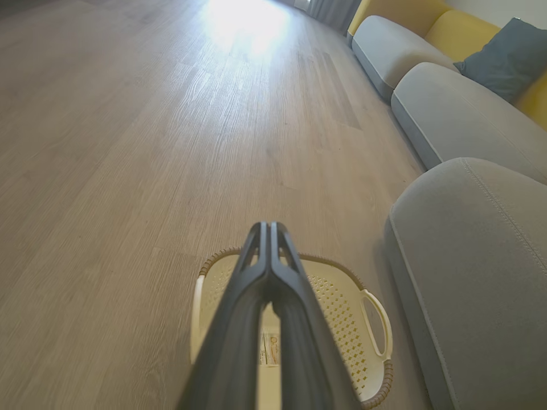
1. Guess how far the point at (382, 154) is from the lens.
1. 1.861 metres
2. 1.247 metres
2
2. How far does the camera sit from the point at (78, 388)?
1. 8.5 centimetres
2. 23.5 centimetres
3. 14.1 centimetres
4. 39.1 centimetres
4
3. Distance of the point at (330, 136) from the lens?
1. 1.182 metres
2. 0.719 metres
1
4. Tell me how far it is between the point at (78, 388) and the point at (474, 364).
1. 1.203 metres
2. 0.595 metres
2
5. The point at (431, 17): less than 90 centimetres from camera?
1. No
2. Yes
1
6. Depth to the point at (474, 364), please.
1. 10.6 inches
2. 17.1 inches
2
